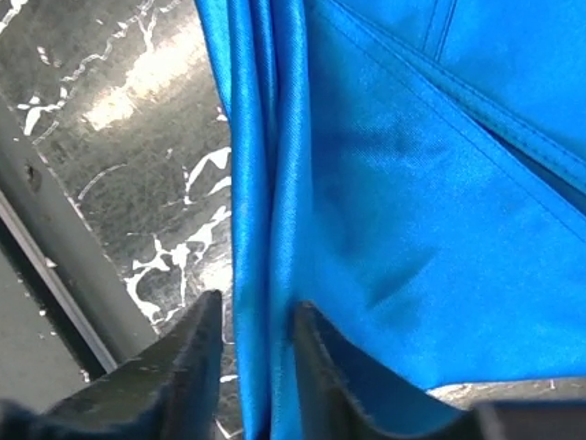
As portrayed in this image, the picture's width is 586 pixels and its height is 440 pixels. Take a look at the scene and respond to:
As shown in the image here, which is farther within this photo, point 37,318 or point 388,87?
point 37,318

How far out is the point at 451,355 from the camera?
7.86 inches

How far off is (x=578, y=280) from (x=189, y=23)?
16.2cm

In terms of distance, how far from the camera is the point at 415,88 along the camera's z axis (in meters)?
0.18

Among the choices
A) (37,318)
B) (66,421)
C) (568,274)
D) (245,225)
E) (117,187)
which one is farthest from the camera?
(37,318)

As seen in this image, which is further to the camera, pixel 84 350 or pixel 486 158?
pixel 84 350

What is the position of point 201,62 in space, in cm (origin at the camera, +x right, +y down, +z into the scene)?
(-3.4, -5.8, 19.7)

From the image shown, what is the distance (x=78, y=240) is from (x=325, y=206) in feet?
0.37

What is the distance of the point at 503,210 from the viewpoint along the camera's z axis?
184mm

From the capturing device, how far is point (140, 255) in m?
0.22

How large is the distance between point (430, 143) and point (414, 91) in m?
0.02

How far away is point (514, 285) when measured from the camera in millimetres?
190

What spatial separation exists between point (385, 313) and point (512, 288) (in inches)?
1.75

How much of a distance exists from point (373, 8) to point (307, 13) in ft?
0.07

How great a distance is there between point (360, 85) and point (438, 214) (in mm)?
51

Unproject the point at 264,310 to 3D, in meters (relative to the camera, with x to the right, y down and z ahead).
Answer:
(-0.009, 0.027, 0.162)

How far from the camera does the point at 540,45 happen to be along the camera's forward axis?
6.86 inches

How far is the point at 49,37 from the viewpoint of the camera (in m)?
0.21

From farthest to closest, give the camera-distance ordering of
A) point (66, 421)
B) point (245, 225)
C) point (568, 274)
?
1. point (568, 274)
2. point (245, 225)
3. point (66, 421)

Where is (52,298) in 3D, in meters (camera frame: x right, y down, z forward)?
(-0.110, 0.036, 0.238)

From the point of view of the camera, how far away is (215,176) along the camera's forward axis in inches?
8.10

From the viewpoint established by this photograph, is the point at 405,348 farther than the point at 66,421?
Yes

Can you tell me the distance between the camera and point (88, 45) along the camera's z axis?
8.02 inches
